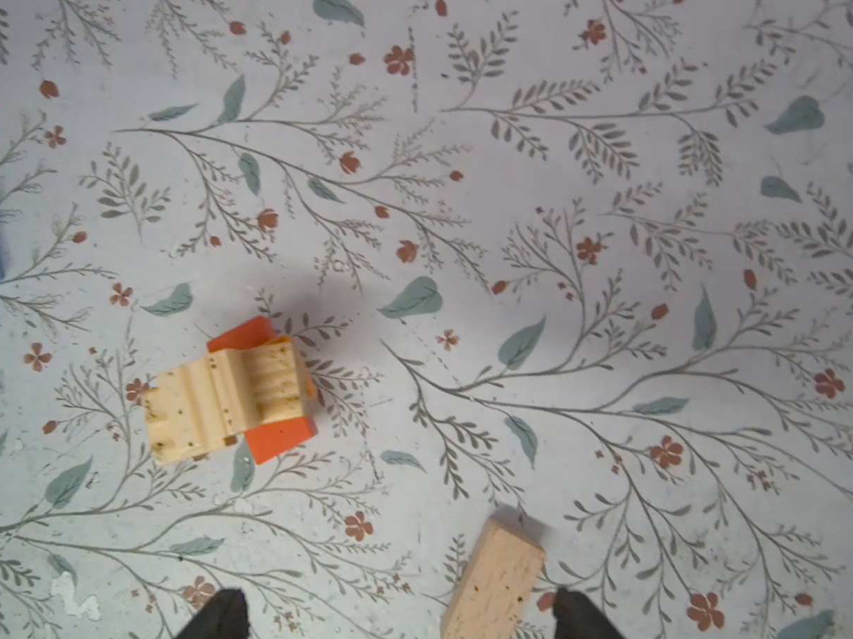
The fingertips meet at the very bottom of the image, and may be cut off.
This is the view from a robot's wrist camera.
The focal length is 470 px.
[INFO] the tan block at (493, 602) horizontal offset from tool tip (metres; count left as positive): -0.047
[INFO] axial distance tip to the tan block at (493, 602) (metres): 0.089
